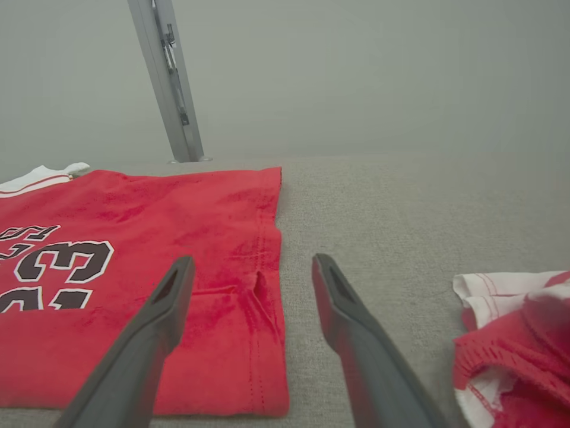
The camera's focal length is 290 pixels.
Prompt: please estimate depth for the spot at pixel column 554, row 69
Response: Around 57.6 cm.

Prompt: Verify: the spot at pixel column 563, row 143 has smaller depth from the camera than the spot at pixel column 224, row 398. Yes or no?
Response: No.

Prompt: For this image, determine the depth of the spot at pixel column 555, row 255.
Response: That's 23.9 cm.

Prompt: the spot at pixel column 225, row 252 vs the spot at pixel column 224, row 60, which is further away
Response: The spot at pixel column 224, row 60, I'd say.

